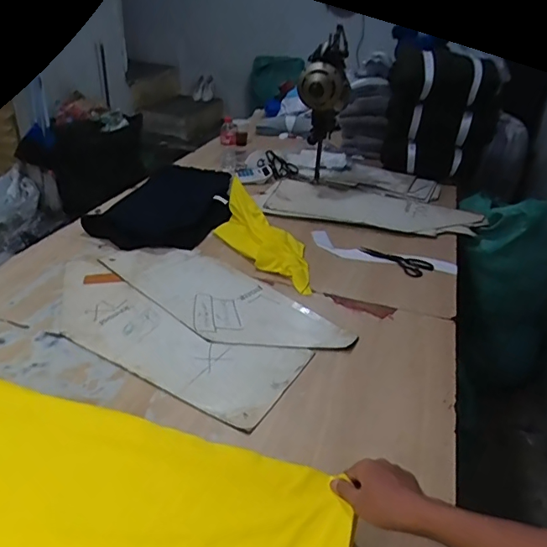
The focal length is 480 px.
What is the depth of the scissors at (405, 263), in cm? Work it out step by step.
Opposite edges: (359, 251), (433, 266)
Physical size parallel to the image plane ≈ 22.1 cm
Size in the image = sqrt((433 - 359)^2 + (266 - 251)^2) = 76 px
Depth = focal length * physical size / size in the image = 480 * 22.1 / 76 = 139.6 cm
